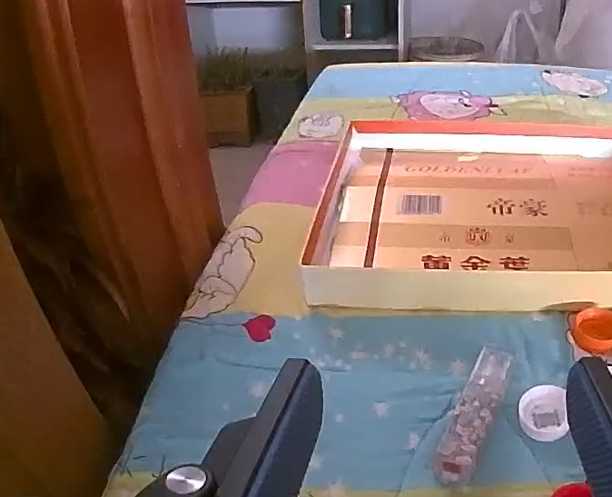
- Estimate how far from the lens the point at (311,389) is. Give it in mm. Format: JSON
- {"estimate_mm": 114}
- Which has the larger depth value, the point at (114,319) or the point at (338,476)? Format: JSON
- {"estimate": "point at (114,319)"}
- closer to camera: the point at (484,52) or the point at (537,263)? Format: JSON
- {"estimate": "point at (537,263)"}
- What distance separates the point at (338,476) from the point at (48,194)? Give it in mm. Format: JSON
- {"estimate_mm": 220}
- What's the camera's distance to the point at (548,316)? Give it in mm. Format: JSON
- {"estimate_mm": 330}
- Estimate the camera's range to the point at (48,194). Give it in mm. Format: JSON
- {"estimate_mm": 300}
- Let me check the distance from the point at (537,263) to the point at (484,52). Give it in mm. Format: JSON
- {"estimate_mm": 1810}
